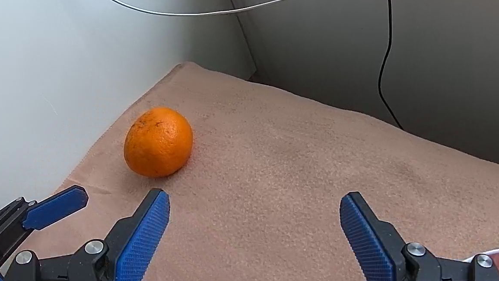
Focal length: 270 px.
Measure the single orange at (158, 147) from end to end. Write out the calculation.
Actual size ≈ 6.9 cm
Opposite edges: (158, 107), (158, 178)
Apparent size = 178 - 107 = 71 px
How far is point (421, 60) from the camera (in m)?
0.274
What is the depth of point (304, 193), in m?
0.203
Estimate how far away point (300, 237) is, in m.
0.181
